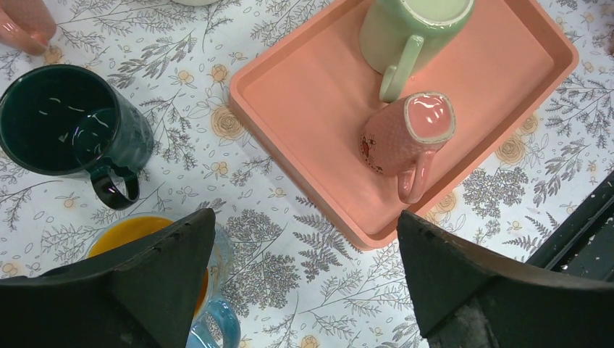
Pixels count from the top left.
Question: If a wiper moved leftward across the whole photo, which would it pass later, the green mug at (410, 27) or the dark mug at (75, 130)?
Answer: the dark mug

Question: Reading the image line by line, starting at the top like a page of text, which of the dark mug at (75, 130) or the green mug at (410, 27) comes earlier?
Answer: the green mug

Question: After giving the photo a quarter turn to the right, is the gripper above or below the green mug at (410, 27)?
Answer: above

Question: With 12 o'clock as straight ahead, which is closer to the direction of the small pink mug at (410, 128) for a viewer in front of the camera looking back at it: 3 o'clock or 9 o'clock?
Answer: 9 o'clock

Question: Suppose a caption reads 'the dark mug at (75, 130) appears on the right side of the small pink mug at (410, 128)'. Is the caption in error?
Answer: yes

